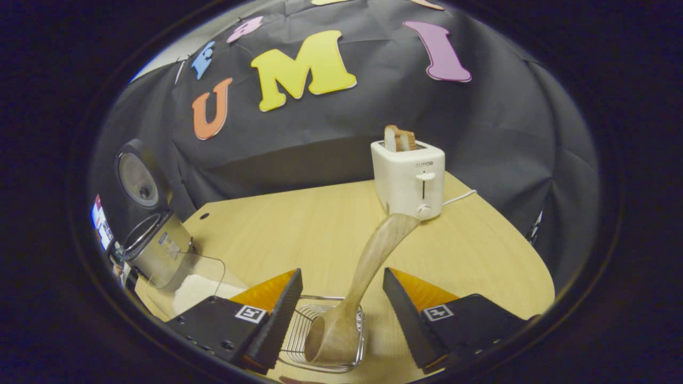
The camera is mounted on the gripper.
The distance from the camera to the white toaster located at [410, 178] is 0.295 m.
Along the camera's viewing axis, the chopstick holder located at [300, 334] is 0.171 m out.
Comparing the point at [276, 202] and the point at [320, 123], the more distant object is the point at [276, 202].
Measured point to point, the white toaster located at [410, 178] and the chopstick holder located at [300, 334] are 0.335 m apart.
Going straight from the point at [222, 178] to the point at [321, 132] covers 0.543 m.
